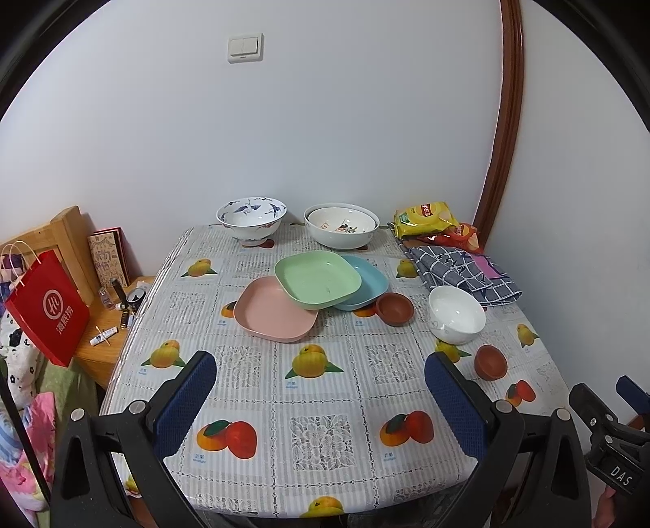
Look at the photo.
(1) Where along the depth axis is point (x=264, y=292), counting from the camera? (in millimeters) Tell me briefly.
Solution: 471 millimetres, roughly.
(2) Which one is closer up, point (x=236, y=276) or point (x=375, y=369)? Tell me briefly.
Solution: Should be point (x=375, y=369).
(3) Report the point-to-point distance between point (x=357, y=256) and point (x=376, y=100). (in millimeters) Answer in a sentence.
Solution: That's roughly 438 millimetres.
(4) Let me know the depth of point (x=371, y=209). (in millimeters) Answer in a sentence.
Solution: It's roughly 732 millimetres from the lens.
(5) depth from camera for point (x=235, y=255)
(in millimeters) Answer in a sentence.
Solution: It's roughly 574 millimetres from the lens.
